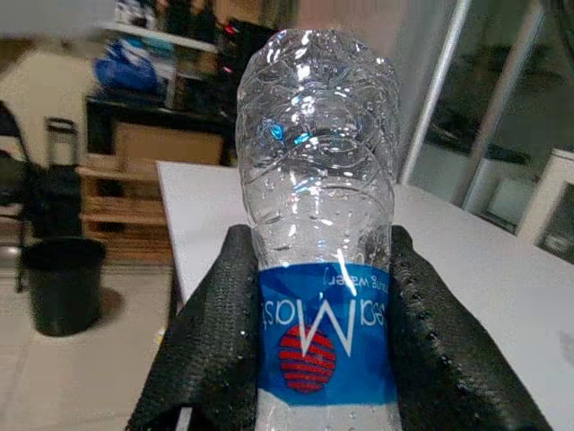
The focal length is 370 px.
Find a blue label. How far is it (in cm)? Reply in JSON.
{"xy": [324, 328], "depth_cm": 6.5}
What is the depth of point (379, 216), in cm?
7.8
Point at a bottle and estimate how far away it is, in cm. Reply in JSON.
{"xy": [317, 96], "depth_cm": 8.6}
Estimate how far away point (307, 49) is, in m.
0.084
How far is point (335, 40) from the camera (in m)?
0.087
